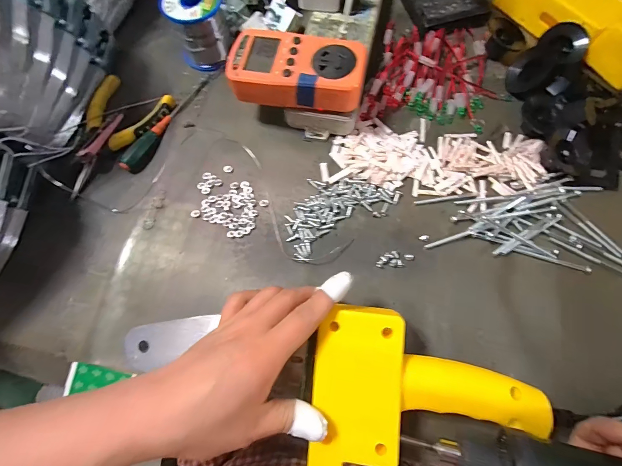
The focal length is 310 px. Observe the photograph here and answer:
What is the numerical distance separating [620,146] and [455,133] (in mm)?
165

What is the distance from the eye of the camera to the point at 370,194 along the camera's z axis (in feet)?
1.004

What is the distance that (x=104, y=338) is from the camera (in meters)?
0.268

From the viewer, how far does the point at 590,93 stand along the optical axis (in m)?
0.338

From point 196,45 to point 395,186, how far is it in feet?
0.910

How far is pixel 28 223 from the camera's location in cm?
30.8

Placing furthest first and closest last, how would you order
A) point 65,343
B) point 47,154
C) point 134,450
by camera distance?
1. point 47,154
2. point 65,343
3. point 134,450

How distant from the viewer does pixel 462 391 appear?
21.1cm

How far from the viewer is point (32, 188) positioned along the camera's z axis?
30.9cm

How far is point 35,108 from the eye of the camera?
30.4 cm

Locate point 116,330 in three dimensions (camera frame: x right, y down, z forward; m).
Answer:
(-0.172, 0.086, 0.270)

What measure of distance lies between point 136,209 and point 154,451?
222mm

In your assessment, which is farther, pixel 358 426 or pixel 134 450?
pixel 358 426

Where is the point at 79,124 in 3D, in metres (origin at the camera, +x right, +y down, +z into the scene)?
(-0.264, -0.123, 0.349)

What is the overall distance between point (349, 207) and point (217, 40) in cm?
25.1

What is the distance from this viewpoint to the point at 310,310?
20.5 cm

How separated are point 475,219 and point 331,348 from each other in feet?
0.609

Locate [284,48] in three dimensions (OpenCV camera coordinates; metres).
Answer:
(-0.025, -0.177, 0.292)

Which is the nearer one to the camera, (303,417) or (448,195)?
(303,417)

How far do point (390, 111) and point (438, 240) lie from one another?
0.154m

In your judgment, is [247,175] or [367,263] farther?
[247,175]

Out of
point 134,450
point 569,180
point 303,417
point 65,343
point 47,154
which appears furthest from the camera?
point 47,154

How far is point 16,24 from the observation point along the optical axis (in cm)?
26.9
